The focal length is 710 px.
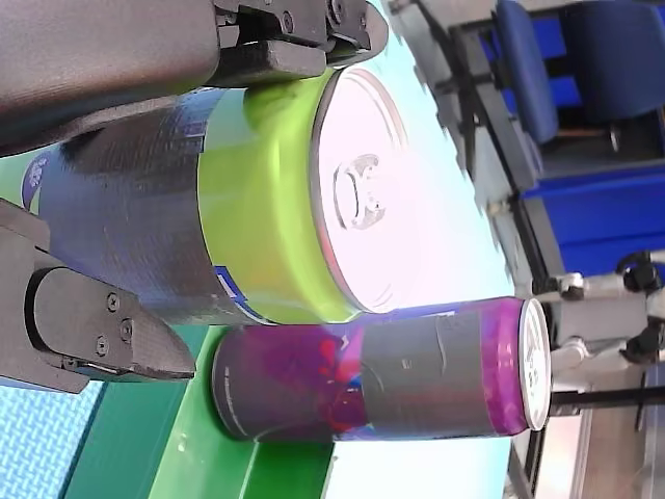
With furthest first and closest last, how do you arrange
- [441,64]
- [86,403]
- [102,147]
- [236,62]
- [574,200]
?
[574,200]
[441,64]
[86,403]
[102,147]
[236,62]

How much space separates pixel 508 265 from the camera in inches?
111.68

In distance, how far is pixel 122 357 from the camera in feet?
0.400

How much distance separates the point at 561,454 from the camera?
110.68 inches

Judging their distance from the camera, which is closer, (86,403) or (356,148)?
(356,148)

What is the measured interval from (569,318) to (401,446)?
10.657 feet

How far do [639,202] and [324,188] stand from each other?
10.601 ft

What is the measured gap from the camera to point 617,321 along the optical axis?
326.7 cm

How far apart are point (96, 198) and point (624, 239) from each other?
350.8 cm

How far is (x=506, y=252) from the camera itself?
2832 mm

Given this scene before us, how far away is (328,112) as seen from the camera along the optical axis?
0.137m

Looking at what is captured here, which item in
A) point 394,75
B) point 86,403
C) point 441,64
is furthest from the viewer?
point 441,64

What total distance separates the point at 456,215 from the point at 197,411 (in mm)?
430

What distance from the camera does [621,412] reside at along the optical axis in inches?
104.29

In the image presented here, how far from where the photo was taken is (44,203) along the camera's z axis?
0.532 ft

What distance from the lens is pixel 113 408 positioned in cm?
25.0

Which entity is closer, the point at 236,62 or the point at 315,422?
the point at 236,62

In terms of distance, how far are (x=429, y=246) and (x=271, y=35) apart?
1.579 feet

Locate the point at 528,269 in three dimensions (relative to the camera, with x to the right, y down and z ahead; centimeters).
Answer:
(113.2, -6.9, 308.6)

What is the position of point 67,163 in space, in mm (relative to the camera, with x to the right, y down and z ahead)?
(-52, -29, 160)

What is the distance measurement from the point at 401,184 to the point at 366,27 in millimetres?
40

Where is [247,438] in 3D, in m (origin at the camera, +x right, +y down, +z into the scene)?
(-0.016, 0.070, 0.317)

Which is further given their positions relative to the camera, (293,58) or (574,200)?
(574,200)
